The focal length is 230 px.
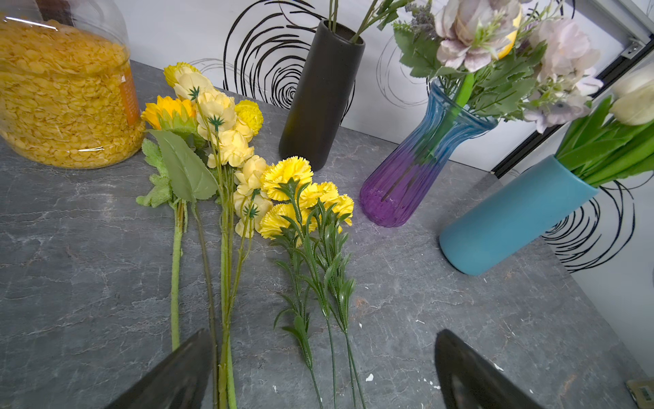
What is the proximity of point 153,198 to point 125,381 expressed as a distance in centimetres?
17.8

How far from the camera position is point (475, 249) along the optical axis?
39.7cm

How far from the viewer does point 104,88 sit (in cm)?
25.1

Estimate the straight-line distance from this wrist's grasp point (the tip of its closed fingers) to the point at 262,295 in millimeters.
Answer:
209

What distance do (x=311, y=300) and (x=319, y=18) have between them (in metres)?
0.52

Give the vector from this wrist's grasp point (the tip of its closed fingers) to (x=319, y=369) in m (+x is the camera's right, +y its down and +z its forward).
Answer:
(-0.006, 0.121, 0.162)

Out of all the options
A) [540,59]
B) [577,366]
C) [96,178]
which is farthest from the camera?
[577,366]

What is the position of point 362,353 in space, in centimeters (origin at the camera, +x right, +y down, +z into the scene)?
(4.7, 17.1, 28.4)

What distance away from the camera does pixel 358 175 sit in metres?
0.50

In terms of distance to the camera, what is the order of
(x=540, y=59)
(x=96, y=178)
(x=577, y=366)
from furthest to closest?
1. (x=577, y=366)
2. (x=96, y=178)
3. (x=540, y=59)

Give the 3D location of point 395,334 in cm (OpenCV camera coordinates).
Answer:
(9.7, 16.4, 31.4)

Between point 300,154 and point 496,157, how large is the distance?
75.8 cm

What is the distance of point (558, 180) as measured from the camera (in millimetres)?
307

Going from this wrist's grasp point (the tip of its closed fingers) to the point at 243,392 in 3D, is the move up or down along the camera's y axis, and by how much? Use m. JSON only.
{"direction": "down", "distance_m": 0.119}

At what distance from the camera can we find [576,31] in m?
0.25

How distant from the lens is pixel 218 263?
0.937ft

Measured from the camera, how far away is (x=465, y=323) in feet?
1.21

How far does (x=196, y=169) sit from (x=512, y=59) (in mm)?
411

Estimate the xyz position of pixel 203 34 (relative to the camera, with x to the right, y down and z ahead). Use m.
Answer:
(-0.252, -0.334, 0.473)

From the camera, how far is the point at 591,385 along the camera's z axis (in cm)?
38.9

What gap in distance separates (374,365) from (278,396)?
12.0 cm

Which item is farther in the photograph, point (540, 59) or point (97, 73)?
point (540, 59)

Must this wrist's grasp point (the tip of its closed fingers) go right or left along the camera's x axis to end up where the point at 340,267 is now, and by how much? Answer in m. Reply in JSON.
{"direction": "right", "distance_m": 0.022}

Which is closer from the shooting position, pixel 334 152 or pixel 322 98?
pixel 322 98

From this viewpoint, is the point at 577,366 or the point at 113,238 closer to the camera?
the point at 113,238

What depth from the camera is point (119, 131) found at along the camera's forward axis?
0.29m

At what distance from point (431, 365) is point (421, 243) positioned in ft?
0.65
